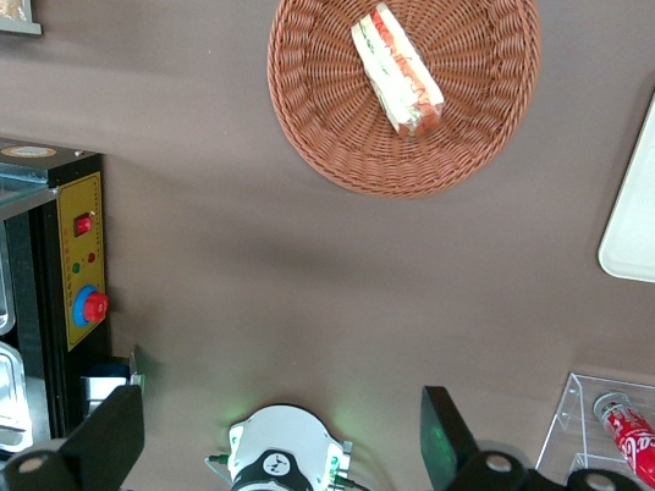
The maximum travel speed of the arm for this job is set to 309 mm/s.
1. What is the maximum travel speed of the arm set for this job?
309 mm/s
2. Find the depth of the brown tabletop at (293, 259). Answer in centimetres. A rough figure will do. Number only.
67
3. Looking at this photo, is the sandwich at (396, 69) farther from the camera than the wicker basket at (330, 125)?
Nope.
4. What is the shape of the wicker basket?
Round
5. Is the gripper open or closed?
Open
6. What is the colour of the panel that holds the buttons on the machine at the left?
Yellow
